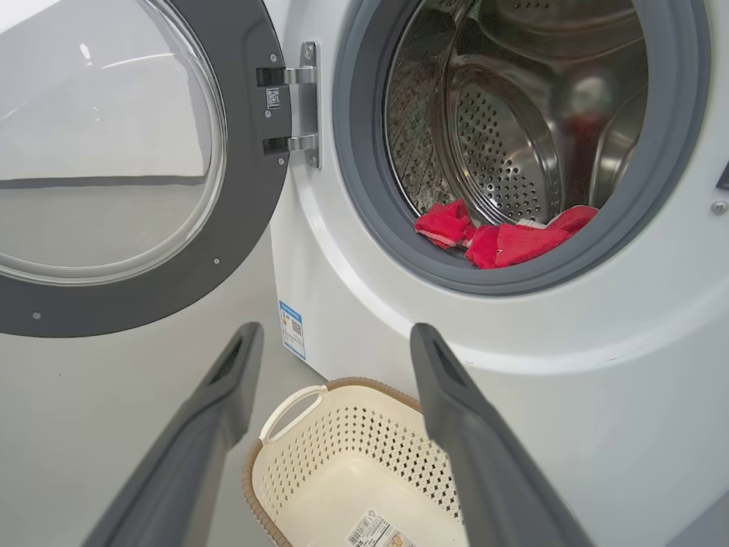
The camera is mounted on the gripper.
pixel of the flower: Not found.
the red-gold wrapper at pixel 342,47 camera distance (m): No red-gold wrapper in view.
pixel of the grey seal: 502,282
